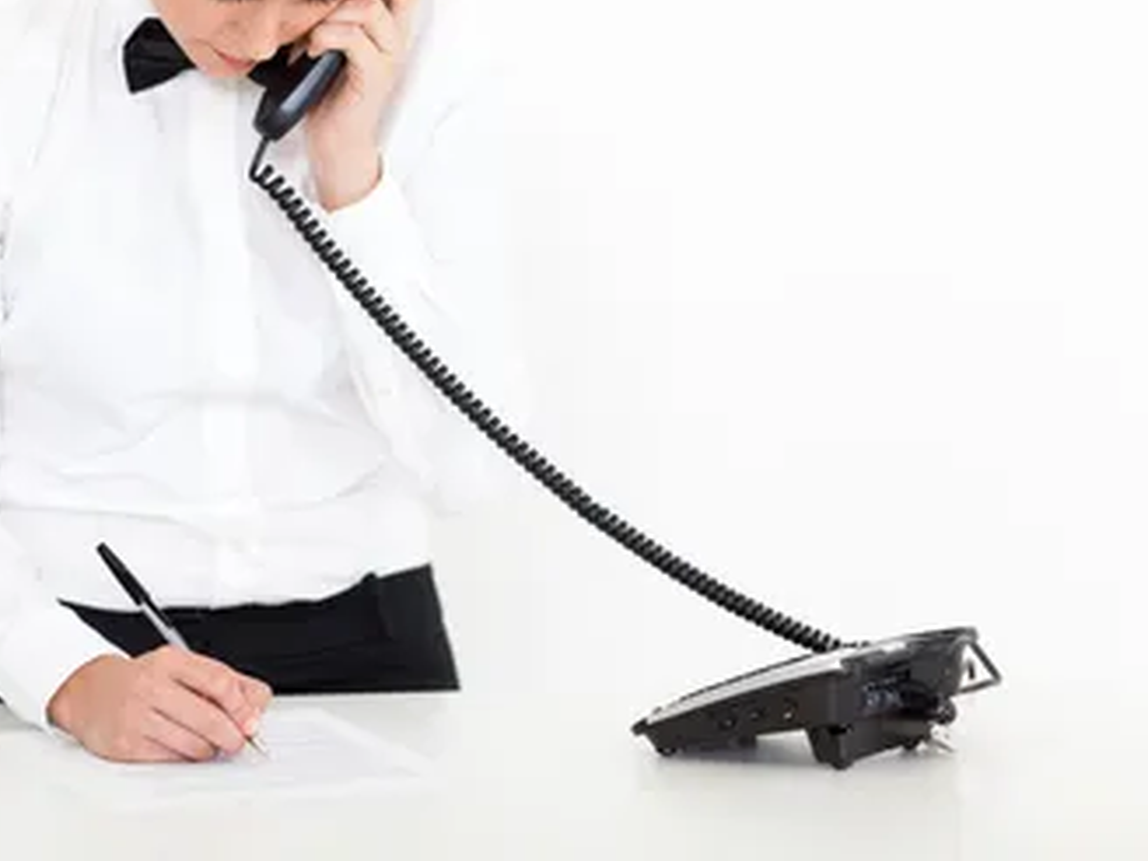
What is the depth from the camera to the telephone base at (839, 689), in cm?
240.5
